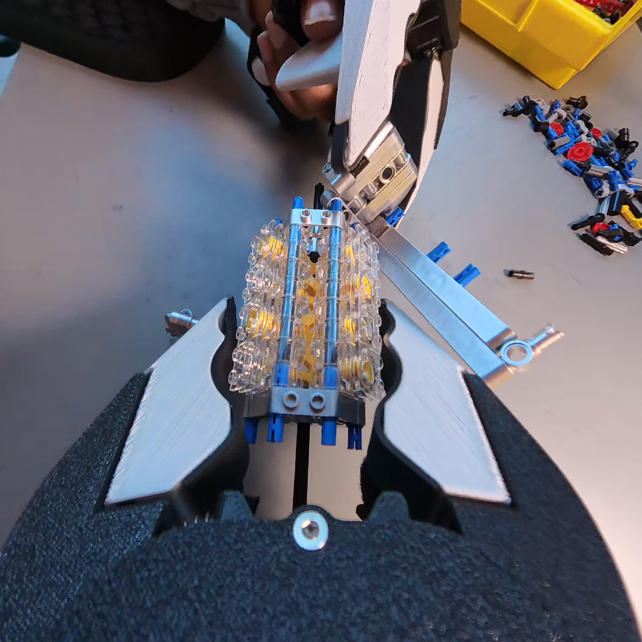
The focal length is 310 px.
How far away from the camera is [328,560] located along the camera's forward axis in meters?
0.047

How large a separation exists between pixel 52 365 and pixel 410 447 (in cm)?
18.6

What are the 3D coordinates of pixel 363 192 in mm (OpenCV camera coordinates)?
(18, -53, 132)

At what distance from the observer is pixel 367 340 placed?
106 mm

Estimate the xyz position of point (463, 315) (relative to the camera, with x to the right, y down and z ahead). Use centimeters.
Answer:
(5.4, -0.2, 11.8)

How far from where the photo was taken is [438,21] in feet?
0.525

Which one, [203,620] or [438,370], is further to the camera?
[438,370]

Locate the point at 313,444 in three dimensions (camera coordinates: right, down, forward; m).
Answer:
(-0.004, 0.067, 0.163)

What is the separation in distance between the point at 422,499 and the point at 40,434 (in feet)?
0.597

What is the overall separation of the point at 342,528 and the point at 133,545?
3.6 cm

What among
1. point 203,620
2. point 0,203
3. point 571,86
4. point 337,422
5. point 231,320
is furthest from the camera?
point 571,86

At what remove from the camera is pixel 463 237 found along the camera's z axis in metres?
0.226

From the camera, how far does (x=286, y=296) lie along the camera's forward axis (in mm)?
112

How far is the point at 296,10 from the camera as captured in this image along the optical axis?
5.45 inches

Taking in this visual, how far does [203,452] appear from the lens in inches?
2.62

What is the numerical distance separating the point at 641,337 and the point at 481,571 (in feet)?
0.848

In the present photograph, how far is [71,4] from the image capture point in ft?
0.744

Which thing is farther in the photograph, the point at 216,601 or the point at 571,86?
the point at 571,86

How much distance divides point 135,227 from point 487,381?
211 mm

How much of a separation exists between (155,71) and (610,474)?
1.323 feet

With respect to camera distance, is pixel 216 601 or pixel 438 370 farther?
pixel 438 370

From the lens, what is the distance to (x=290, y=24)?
14.4 centimetres

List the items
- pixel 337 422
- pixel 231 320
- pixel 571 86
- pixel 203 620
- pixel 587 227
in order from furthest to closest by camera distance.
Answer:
pixel 571 86 > pixel 587 227 > pixel 231 320 > pixel 337 422 > pixel 203 620
